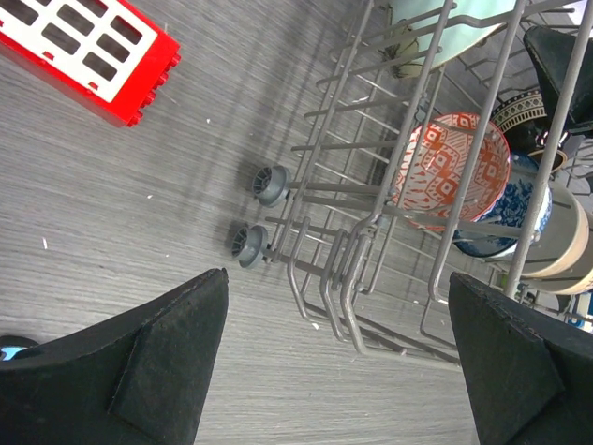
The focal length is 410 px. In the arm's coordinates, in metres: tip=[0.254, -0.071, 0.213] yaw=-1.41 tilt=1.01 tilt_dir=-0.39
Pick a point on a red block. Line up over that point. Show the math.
Red block: pixel (68, 46)
Going straight down, the gripper lands at: (171, 237)
Error right in the picture: about -0.063 m
Error up in the picture: about 0.116 m
Picture right, in the arm's axes = (cos(yaw), sin(yaw)) = (cos(-1.41), sin(-1.41)) = (0.160, -0.987)
Picture up, in the arm's axes = (-sin(yaw), cos(yaw)) = (0.987, 0.160)
Move = error right * picture right + error up * picture up = -0.063 * (0.160, -0.987) + 0.116 * (0.987, 0.160) = (0.104, 0.081) m
Goal = tip + move = (0.254, -0.071) + (0.104, 0.081) = (0.358, 0.010) m
Length of the move = sqrt(0.104^2 + 0.081^2) = 0.132 m
Lined up to begin with (within 0.02 m)? 0.132 >= 0.02, so no
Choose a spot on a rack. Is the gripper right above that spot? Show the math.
Rack: pixel (358, 234)
Going straight down, the gripper lands at: (171, 237)
Error right in the picture: about 0.053 m
Error up in the picture: about 0.010 m
Picture right, in the arm's axes = (cos(yaw), sin(yaw)) = (cos(-1.41), sin(-1.41)) = (0.160, -0.987)
Picture up, in the arm's axes = (-sin(yaw), cos(yaw)) = (0.987, 0.160)
Move = error right * picture right + error up * picture up = 0.053 * (0.160, -0.987) + 0.010 * (0.987, 0.160) = (0.018, -0.051) m
Goal = tip + move = (0.254, -0.071) + (0.018, -0.051) = (0.272, -0.122) m
Length of the move = sqrt(0.018^2 + (-0.051)^2) = 0.054 m
Lined up (within 0.02 m)? 0.054 >= 0.02, so no
